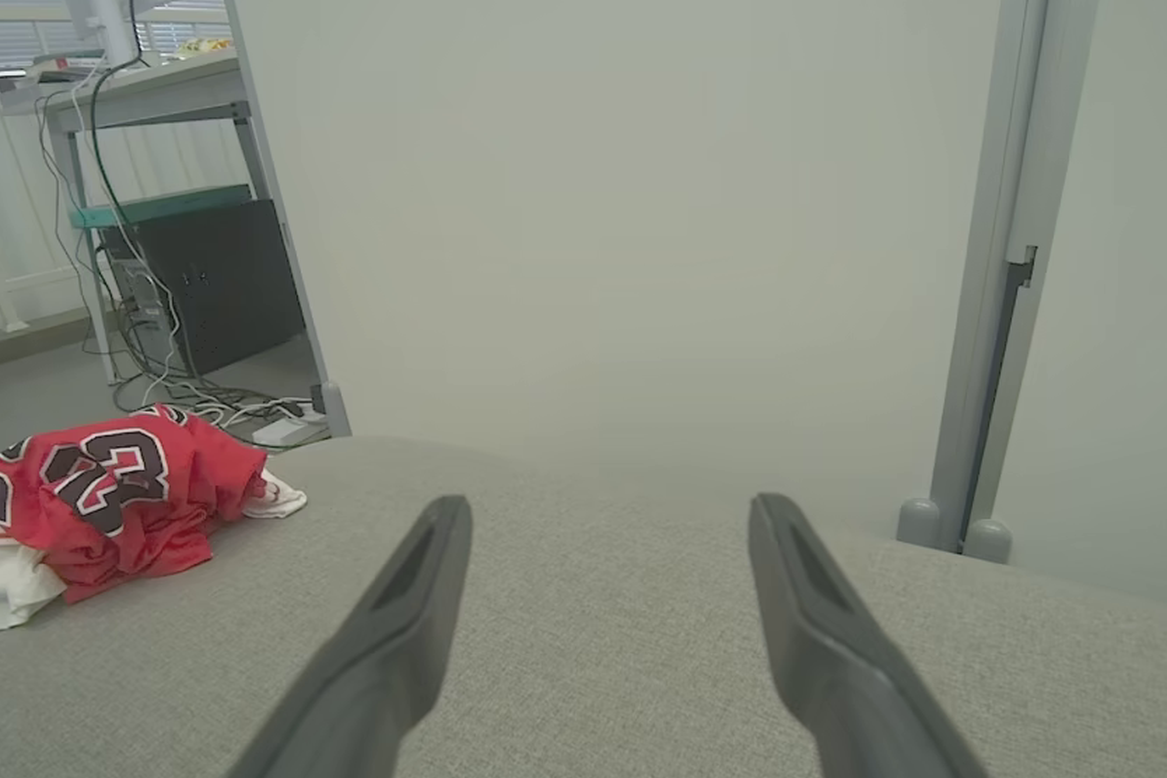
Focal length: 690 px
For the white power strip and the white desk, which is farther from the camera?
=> white power strip
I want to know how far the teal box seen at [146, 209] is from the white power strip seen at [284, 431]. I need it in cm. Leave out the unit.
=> 86.3
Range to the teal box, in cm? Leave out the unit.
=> 190.2
